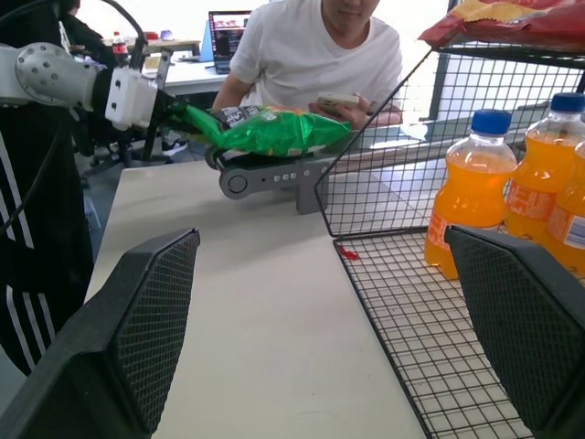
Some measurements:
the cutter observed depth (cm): No cutter in this image
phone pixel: <338, 100>
